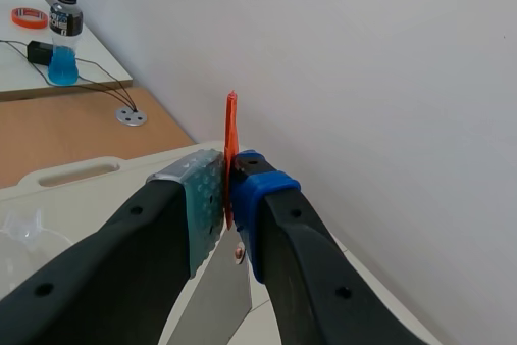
Width across the blue liquid, please.
a) 0.6in
b) 5.0in
c) 1.2in
d) 2.4in
Answer: d
What length does the blue liquid have?
a) 6.9in
b) 1.9in
c) 3.6in
d) 1.0in
Answer: c
Let me check the distance from the bottle at <64, 11> to the blue liquid at <62, 69>.
a) 6.1in
b) 3.8in
Answer: a
